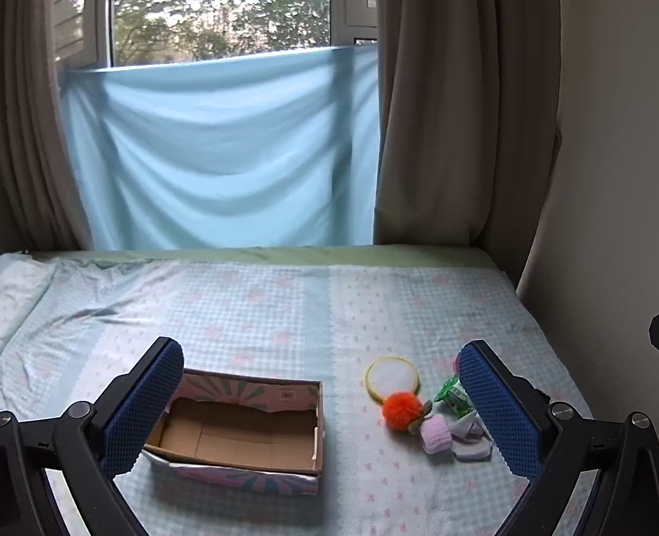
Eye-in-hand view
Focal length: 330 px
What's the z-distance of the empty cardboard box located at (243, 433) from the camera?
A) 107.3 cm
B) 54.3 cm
B
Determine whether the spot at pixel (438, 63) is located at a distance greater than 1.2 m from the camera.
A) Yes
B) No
B
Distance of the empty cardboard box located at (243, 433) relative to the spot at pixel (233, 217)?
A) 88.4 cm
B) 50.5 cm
A
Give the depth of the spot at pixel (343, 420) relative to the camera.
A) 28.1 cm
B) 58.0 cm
B
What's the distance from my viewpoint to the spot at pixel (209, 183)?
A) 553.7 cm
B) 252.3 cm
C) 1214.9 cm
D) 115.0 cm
D
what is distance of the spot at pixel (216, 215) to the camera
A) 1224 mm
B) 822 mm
A
